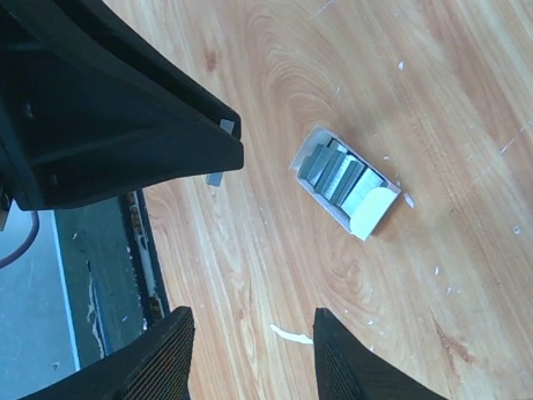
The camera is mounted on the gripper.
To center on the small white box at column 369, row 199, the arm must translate right.
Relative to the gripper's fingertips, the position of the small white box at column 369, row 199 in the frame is higher.
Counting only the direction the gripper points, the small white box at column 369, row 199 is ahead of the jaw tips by 10 cm.
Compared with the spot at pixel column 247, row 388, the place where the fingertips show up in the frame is higher.
